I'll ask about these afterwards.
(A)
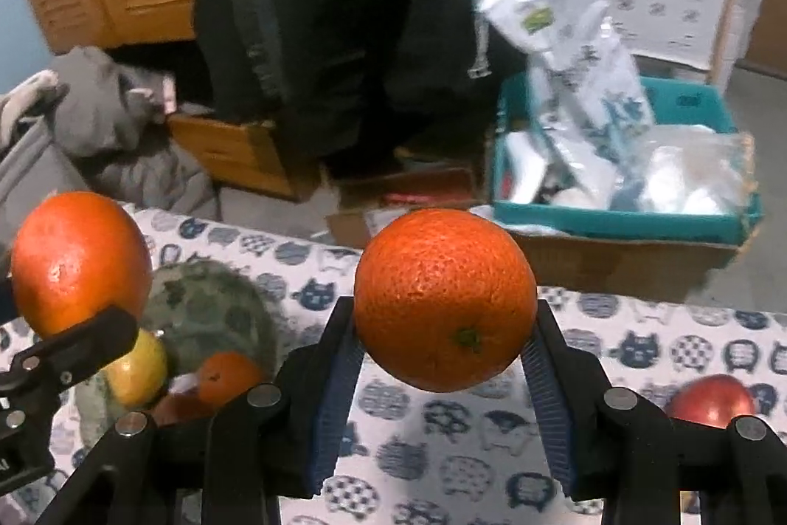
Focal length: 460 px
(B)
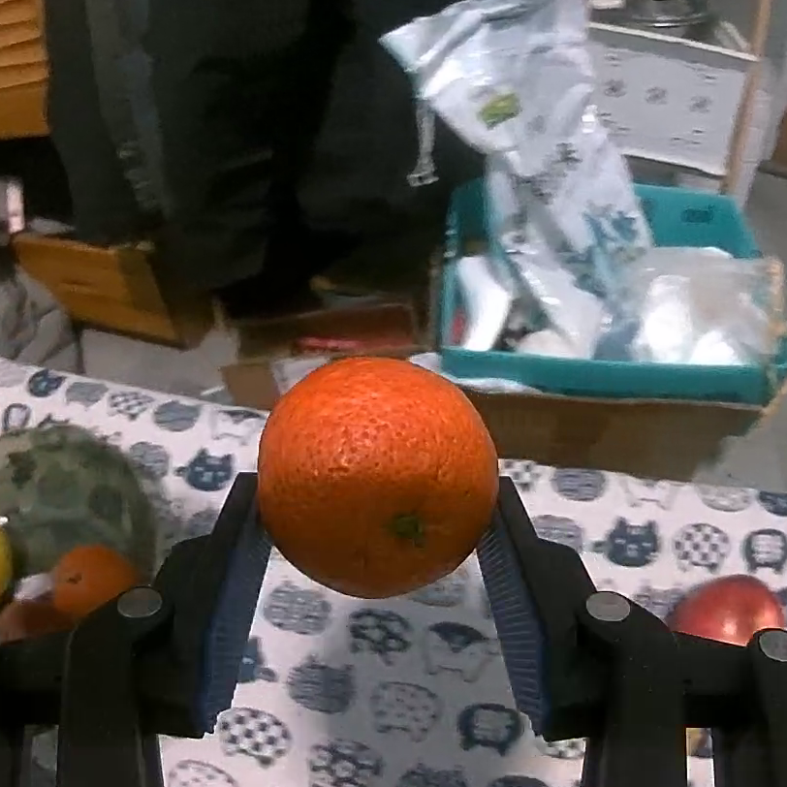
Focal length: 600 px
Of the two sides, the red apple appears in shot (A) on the right.
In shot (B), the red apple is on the right.
